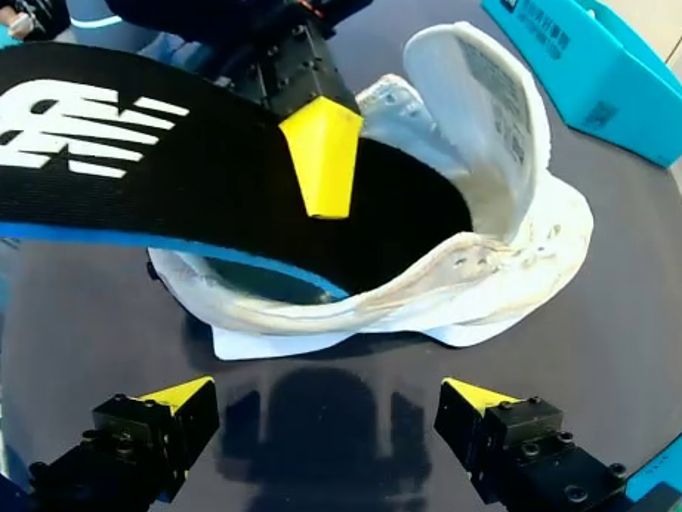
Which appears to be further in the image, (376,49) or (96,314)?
(376,49)

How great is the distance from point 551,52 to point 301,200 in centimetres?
43.3

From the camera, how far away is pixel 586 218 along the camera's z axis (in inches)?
6.53

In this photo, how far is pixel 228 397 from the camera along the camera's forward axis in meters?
0.177

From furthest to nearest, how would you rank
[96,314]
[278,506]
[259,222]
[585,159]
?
1. [585,159]
2. [96,314]
3. [278,506]
4. [259,222]

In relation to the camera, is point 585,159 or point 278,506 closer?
point 278,506

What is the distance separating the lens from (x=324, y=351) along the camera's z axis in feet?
0.626

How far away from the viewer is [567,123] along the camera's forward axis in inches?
11.39

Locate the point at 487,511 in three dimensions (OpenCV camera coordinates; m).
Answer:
(0.109, 0.181, 0.149)

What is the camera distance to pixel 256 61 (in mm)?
113

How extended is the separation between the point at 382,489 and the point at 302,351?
0.352 ft

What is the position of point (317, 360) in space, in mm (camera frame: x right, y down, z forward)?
(-15, 66, 189)

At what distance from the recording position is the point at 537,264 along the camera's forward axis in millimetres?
155

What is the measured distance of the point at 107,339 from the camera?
0.183 meters

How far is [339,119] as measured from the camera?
0.098 meters

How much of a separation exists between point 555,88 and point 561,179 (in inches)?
6.22

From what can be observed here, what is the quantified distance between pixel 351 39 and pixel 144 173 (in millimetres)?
368

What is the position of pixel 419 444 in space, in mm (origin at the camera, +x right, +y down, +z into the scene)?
(52, 121, 170)

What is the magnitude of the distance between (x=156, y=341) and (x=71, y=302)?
102 millimetres

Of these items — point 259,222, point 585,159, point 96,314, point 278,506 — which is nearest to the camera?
point 259,222

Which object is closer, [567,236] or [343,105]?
[343,105]

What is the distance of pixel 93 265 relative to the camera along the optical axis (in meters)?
0.204

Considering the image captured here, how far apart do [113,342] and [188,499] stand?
12.9cm
